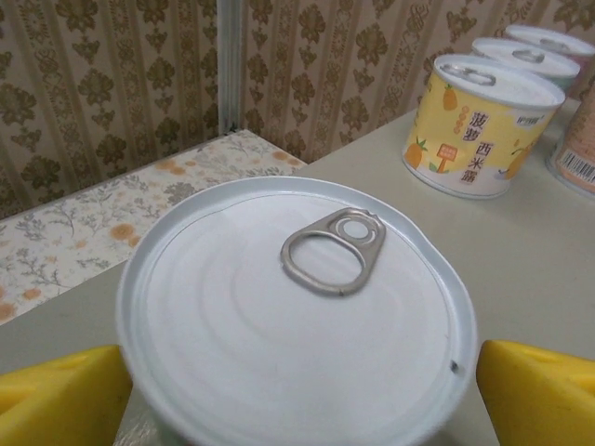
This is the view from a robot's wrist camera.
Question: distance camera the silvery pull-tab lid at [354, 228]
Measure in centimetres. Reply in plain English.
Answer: The silvery pull-tab lid at [354, 228] is at a depth of 15.4 centimetres.

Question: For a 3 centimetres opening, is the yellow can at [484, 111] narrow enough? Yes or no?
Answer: No

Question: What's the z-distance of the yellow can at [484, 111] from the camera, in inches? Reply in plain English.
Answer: The estimated depth of the yellow can at [484, 111] from the camera is 7.5 inches.

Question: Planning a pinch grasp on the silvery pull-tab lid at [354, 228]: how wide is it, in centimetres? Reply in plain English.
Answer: For the silvery pull-tab lid at [354, 228], the width is 3.4 centimetres.

